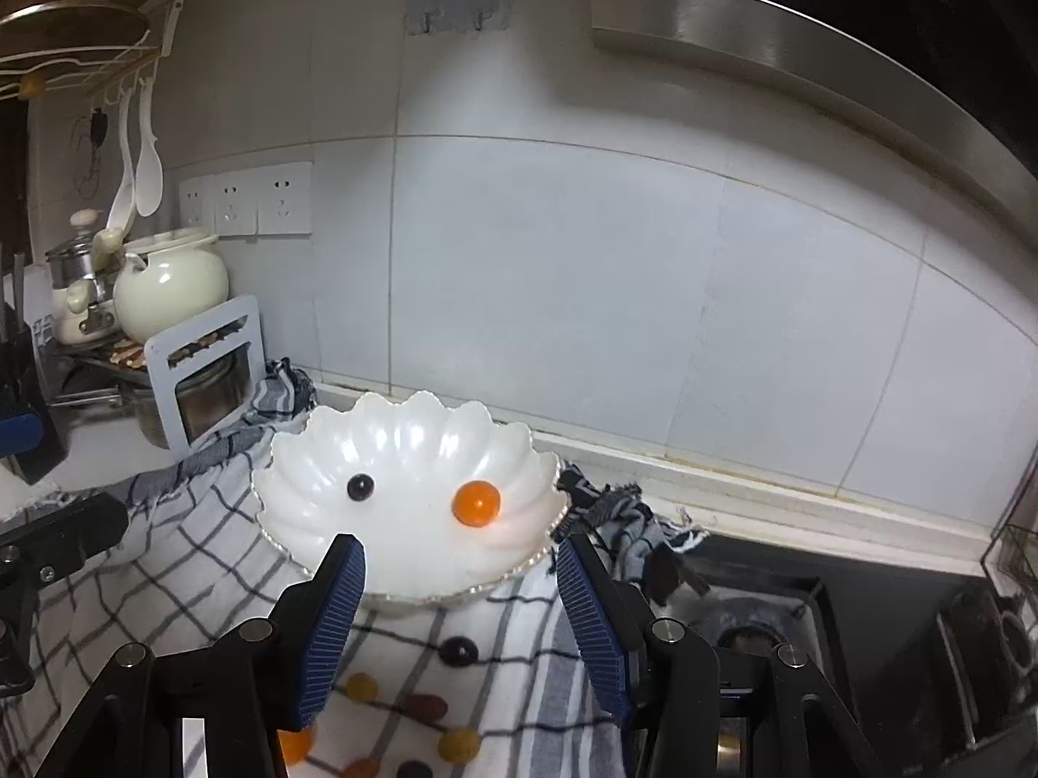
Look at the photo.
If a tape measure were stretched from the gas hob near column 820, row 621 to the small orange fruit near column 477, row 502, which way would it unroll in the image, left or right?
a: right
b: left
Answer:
b
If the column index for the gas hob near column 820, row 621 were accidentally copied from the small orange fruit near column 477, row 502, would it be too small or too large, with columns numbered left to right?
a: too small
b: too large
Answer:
a
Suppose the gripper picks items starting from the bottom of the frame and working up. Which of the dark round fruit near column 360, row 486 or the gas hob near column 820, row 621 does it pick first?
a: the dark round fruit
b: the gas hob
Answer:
b
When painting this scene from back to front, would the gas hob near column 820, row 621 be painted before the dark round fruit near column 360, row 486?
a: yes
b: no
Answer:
b
